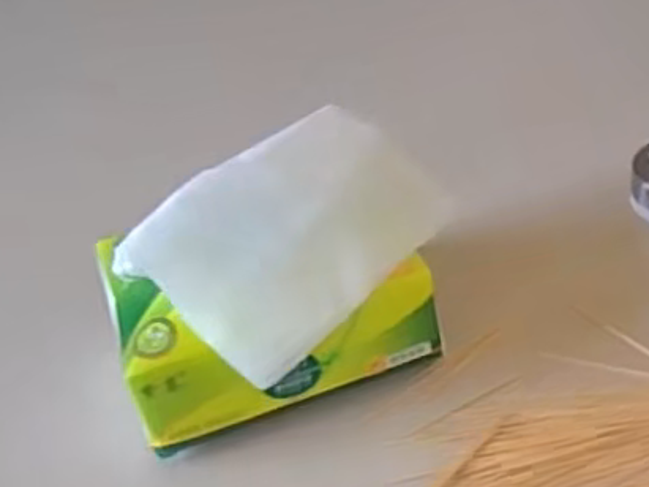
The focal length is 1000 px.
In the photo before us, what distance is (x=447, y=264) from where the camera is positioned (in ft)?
1.706

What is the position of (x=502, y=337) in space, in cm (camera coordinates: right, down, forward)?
(7.5, 4.0, 41.7)

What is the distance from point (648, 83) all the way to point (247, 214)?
37.8 cm

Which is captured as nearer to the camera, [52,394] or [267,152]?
[267,152]

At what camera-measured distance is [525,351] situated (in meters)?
0.408

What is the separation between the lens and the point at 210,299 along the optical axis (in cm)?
36.2

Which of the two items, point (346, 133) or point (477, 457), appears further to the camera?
point (346, 133)

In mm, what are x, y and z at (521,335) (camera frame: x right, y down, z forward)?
(83, 39, 416)

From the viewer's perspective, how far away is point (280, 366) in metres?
0.374

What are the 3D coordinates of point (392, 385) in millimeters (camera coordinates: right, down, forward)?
(28, 58, 409)

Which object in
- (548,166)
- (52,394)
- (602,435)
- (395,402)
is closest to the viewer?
(602,435)

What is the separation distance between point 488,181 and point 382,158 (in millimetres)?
230

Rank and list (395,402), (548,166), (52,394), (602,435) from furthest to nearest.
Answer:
(548,166) > (52,394) > (395,402) > (602,435)

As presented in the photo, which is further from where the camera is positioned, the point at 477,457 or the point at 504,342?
the point at 504,342

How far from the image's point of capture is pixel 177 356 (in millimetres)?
369

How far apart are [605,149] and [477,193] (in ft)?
0.283

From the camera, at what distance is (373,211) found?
1.282 ft

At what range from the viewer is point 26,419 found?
0.519m

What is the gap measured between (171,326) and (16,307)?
8.33 inches

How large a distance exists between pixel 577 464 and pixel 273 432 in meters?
0.121

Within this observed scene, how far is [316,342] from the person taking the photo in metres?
0.376

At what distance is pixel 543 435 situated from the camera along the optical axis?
1.226ft
